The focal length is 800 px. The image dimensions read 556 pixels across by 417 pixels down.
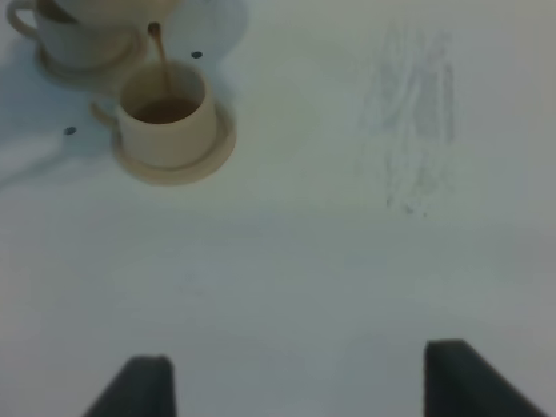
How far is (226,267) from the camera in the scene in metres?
0.440

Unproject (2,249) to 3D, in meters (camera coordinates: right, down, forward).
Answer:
(-0.156, 0.023, 0.453)

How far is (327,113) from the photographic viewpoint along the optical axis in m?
0.510

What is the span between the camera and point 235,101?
1.705 feet

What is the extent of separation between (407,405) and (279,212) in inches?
5.21

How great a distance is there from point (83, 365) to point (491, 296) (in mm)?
212

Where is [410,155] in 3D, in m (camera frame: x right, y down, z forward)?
(0.079, -0.032, 0.485)

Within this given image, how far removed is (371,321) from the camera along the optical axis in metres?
0.417

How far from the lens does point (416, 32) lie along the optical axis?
21.82 inches

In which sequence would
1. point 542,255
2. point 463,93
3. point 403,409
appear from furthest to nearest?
1. point 463,93
2. point 542,255
3. point 403,409

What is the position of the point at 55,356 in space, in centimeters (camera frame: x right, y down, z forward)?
(-11.3, 7.5, 41.1)

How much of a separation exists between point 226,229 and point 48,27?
0.180 m

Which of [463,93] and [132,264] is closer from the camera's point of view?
[132,264]

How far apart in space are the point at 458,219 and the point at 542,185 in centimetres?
5.5

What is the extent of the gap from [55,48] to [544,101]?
1.033 feet

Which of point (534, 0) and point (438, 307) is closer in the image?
point (438, 307)

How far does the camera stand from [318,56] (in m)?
0.544

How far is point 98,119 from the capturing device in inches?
20.22

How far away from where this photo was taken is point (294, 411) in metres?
0.388

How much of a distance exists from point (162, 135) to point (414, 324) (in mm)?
171

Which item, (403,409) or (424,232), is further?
(424,232)

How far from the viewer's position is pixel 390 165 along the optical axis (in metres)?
0.481

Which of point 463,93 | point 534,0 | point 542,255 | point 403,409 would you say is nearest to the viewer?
point 403,409
